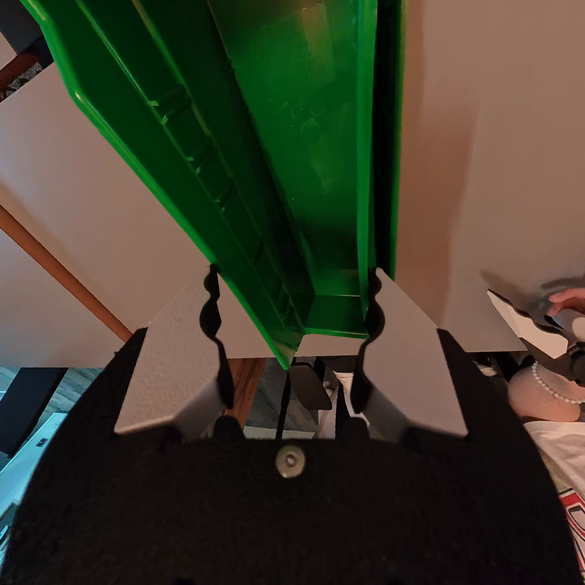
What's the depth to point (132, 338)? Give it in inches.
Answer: ~3.3 in
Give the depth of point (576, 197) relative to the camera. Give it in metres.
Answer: ~0.274 m
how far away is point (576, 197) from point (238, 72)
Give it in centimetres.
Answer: ~37.3 cm
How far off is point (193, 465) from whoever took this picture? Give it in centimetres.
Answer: ~4.9 cm
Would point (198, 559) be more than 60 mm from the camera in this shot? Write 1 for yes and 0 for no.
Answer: 0
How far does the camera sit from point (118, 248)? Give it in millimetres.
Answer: ~470 mm
